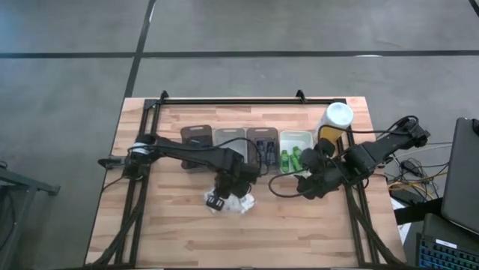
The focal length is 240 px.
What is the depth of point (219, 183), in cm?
79.0
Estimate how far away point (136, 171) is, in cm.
89.4
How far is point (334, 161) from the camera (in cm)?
60.3
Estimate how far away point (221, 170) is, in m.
0.68
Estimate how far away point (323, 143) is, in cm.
72.9
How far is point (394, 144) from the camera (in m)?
0.59
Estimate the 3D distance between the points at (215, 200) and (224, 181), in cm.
7.1
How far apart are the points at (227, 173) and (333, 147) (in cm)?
34.0
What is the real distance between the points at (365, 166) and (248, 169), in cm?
32.1
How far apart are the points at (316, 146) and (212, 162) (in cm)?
32.7
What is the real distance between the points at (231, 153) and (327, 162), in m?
0.27
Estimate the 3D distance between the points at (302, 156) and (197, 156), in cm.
30.0
